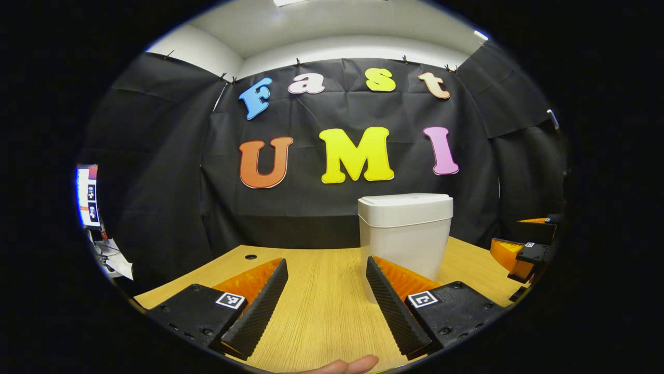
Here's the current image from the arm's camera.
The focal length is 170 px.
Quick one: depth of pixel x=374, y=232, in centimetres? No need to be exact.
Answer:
27 centimetres or so.
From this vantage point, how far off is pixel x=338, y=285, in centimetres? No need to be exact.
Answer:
39 centimetres from the camera.
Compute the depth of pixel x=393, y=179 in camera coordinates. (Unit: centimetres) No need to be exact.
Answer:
Looks like 74 centimetres.
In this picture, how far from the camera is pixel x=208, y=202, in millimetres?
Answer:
Estimated at 684 millimetres.
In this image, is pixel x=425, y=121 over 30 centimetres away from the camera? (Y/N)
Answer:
Y
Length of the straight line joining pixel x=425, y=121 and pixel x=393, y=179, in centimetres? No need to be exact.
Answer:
Best guess: 43 centimetres.
